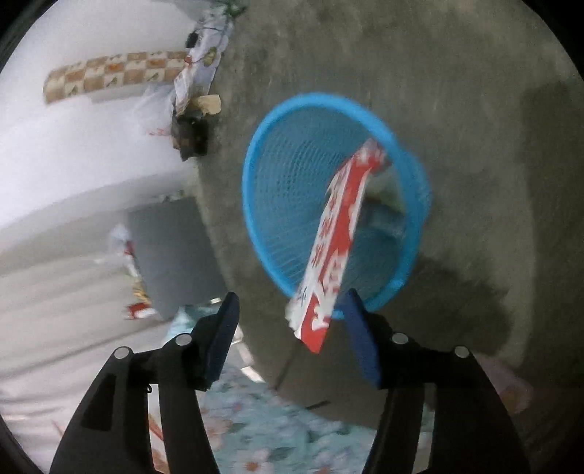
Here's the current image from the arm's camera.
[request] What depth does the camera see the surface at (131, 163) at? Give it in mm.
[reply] 841 millimeters.
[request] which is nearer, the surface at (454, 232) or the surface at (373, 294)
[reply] The surface at (373, 294).
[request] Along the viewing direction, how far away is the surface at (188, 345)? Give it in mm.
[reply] 72 millimeters.
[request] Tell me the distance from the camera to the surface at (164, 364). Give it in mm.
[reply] 60 millimeters.
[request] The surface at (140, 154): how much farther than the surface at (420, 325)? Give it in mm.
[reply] 494 millimeters.
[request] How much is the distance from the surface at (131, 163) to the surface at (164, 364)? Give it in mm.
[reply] 1141 millimeters.
